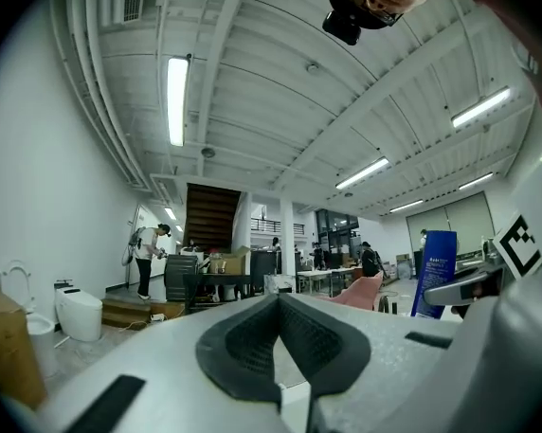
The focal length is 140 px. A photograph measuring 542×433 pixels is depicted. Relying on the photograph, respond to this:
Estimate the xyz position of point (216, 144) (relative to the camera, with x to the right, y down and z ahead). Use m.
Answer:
(-0.922, -1.224, 2.217)

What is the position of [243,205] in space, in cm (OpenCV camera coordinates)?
(-68.3, -29.1, 358.8)

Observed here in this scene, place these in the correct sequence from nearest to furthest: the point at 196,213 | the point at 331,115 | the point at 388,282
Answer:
1. the point at 331,115
2. the point at 196,213
3. the point at 388,282

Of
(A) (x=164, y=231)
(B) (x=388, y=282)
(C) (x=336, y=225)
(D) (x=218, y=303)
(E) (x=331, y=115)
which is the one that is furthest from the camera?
(C) (x=336, y=225)

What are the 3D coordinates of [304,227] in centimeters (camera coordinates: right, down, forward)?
(149.0, 50.0, 621.1)

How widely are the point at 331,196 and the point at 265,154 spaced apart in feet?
8.294

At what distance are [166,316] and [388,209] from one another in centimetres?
710.2

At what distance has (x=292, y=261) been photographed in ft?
10.133

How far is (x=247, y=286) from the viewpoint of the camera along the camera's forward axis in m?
2.128

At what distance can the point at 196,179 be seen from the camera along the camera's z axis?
2.737 meters

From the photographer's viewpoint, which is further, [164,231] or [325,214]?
[325,214]

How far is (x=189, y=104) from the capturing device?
1458mm

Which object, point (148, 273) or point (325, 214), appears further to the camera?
point (325, 214)

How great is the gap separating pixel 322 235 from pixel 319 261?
5.083 ft

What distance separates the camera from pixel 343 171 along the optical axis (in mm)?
2935

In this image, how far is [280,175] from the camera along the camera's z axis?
317.1 centimetres

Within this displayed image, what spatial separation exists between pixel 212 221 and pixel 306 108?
11.396ft

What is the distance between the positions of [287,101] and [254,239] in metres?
5.448

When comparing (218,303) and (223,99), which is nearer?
(223,99)

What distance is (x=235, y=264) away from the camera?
8.308ft

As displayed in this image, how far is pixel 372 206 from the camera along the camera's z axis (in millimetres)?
4651

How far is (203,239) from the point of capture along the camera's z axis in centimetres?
411.0

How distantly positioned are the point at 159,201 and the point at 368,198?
640.1 cm
